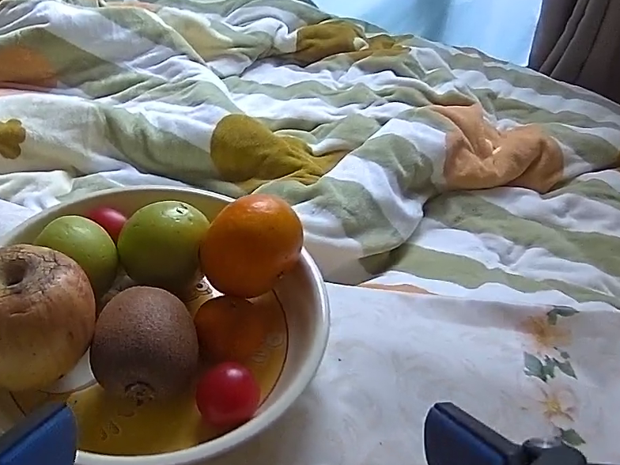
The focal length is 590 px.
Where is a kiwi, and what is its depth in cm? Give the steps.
Position in the image: (143, 357)
Edges: (134, 399), (158, 289)
Span in the image = sqrt((158 - 134)^2 + (399 - 289)^2) = 113 px
Actual span: about 5.5 cm
Distance = focal length * actual span / span in the image = 590 * 5.5 / 113 = 28.7 cm
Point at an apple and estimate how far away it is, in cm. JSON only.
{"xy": [20, 314], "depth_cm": 23.5}
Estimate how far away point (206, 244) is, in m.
0.308
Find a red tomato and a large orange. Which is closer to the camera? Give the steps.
Red tomato: pixel (227, 396), depth: about 26.5 cm
Large orange: pixel (253, 239), depth: about 29.6 cm
Comparison: 26.5 < 29.6
Answer: red tomato
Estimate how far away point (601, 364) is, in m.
0.313
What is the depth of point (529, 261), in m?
0.665
